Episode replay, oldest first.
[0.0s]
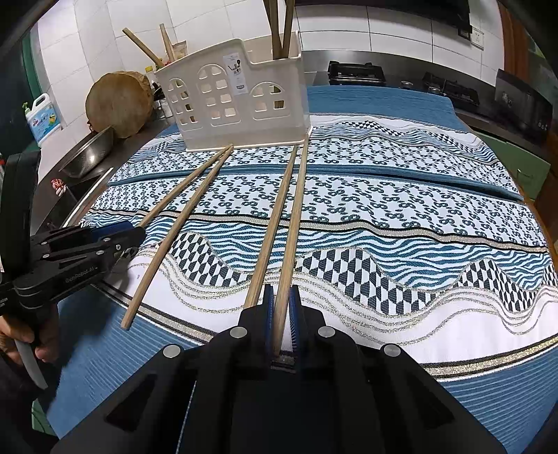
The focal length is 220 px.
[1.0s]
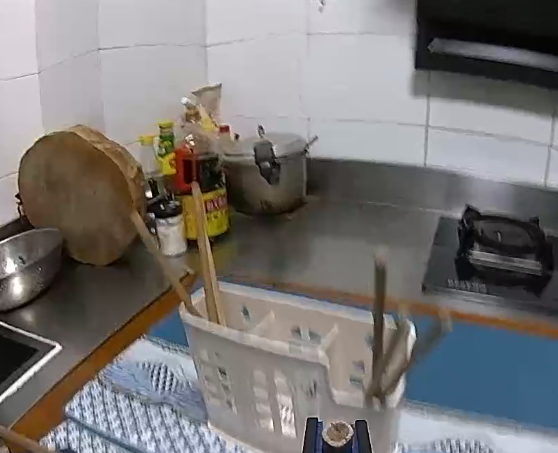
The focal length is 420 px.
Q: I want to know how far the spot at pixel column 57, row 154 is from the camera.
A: 817 mm.
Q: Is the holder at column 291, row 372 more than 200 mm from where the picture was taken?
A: Yes.
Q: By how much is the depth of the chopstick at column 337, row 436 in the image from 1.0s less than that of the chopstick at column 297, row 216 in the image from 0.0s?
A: 63 mm.
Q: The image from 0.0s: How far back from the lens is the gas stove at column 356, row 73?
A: 568 mm.
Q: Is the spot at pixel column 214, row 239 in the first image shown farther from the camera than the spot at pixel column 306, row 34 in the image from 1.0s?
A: No.
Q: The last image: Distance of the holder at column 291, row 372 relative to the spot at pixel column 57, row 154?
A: 764 mm.
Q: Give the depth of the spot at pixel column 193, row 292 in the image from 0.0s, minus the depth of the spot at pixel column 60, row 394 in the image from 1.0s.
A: -332 mm.
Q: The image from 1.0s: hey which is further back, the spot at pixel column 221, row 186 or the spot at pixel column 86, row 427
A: The spot at pixel column 221, row 186.
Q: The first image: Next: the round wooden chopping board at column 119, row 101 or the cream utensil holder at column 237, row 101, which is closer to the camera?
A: The cream utensil holder.
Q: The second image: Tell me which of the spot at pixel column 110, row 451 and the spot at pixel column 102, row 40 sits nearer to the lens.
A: The spot at pixel column 110, row 451.
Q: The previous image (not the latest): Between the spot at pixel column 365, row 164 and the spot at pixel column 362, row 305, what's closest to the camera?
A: The spot at pixel column 362, row 305.
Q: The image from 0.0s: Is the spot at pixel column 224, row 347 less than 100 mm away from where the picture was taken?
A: Yes.
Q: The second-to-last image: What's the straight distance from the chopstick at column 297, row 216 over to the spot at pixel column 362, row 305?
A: 84 mm.
